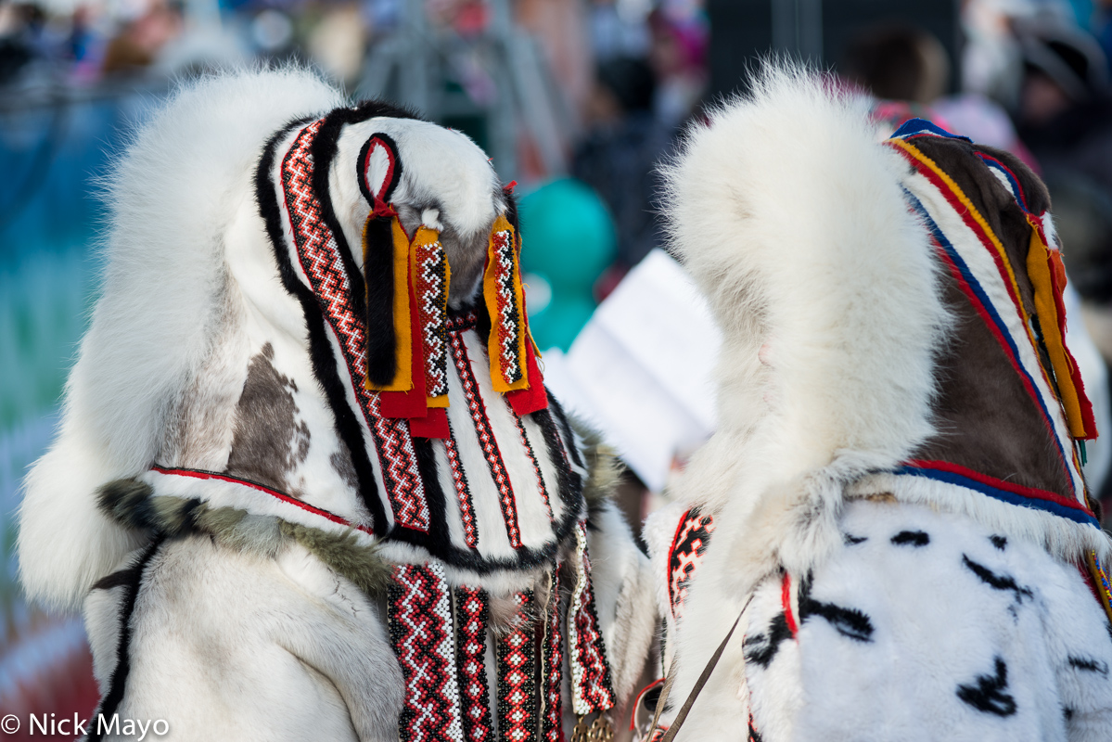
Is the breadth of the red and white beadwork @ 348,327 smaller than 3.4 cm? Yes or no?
yes
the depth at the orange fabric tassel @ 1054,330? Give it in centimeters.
92.3
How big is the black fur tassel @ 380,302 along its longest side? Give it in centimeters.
10.4
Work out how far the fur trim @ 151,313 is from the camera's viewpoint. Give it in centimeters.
90.3
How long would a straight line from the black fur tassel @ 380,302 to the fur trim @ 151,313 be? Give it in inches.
5.7
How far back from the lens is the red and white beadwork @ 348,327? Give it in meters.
0.900
